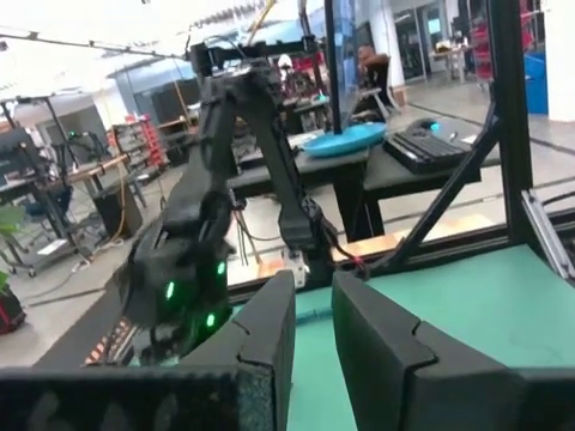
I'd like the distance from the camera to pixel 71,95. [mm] 4498 mm
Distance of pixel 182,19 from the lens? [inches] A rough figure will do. 177 in
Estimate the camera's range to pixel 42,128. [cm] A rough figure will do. 437 cm
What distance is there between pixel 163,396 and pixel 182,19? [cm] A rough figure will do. 515 cm
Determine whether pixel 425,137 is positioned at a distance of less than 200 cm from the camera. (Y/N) Y
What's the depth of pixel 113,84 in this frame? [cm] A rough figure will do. 460 cm
